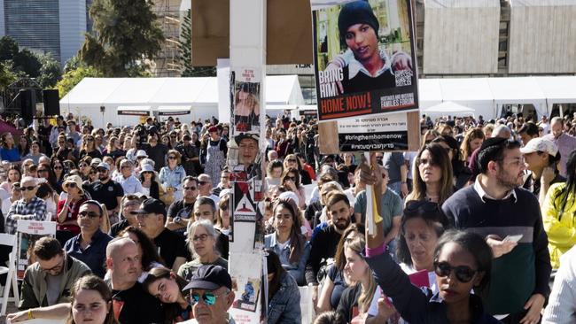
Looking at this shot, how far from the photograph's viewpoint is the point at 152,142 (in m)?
17.4

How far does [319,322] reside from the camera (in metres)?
4.48

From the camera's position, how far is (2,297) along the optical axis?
29.5 ft

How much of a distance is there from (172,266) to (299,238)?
109 centimetres

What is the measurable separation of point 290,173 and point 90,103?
2936cm

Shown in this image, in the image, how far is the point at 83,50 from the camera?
218 feet

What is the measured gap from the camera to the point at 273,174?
11.6 m

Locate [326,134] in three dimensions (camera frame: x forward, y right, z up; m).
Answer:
(3.79, 0.17, 0.13)

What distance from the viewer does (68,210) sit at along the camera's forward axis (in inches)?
387

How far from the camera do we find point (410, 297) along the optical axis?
11.2 feet

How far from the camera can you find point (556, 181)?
21.5 ft

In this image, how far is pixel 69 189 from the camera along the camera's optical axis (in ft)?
32.6

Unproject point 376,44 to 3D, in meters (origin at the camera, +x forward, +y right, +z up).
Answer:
(3.69, 0.39, 0.51)

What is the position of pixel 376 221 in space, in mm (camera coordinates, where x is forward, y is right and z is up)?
(3455, 361, -245)

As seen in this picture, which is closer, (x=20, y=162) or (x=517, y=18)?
(x=20, y=162)

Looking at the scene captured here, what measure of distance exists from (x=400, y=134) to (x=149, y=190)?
30.1 feet

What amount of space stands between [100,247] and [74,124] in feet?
67.3

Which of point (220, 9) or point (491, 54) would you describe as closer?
point (220, 9)

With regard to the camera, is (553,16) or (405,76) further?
(553,16)

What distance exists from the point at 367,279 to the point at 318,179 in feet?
18.7

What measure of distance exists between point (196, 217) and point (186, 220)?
138 cm

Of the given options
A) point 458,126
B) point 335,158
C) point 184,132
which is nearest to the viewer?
point 335,158

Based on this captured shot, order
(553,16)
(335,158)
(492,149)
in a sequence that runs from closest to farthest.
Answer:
(492,149) → (335,158) → (553,16)
